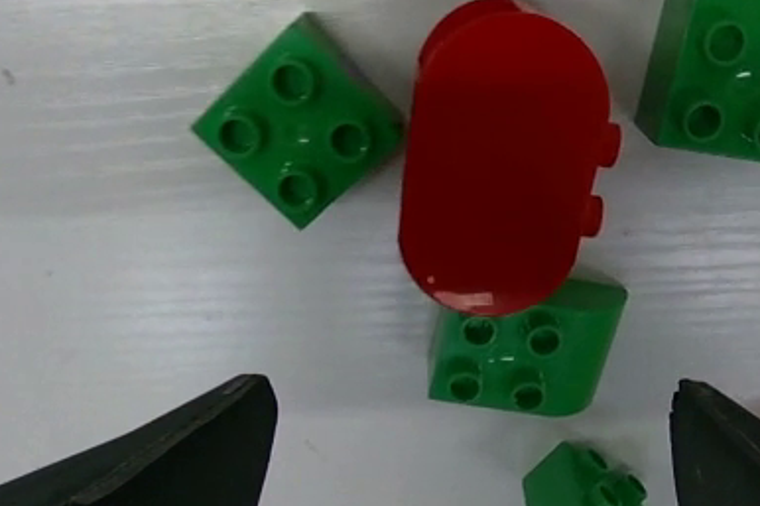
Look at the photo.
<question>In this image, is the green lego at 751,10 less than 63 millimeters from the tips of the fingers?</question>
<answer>no</answer>
